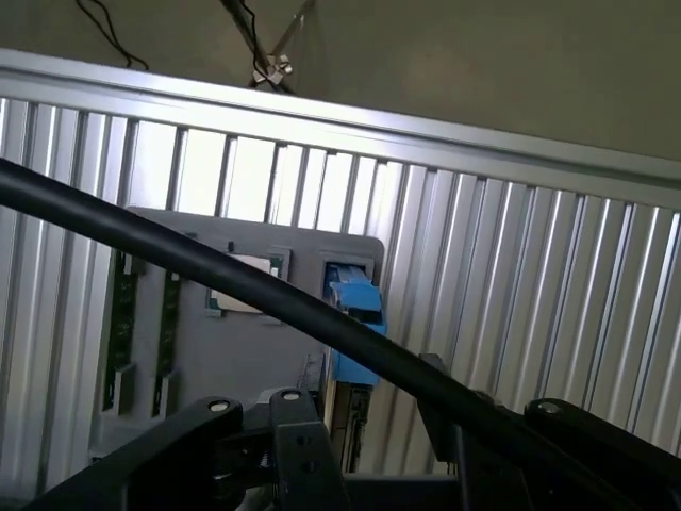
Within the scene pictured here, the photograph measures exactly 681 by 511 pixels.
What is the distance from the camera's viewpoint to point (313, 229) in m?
0.326

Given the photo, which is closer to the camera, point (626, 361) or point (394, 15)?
point (626, 361)

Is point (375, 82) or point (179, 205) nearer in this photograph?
point (179, 205)

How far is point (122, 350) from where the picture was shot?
1.044 ft

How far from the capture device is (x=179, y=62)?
1.130 m

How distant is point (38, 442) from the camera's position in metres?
0.344

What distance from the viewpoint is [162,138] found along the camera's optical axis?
1.068ft

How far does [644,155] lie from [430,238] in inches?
7.23

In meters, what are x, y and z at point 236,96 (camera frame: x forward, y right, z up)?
(0.324, -0.080, 0.127)

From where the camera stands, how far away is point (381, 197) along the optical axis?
330 millimetres

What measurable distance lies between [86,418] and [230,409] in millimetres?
318

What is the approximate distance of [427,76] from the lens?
1.140 m

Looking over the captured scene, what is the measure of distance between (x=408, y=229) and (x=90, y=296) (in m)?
0.260

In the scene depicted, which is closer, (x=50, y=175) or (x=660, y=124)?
(x=50, y=175)

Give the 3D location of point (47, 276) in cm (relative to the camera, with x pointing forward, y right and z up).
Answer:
(33.5, -23.7, -1.3)

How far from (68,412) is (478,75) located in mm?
1188

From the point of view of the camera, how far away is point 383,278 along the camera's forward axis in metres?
0.332
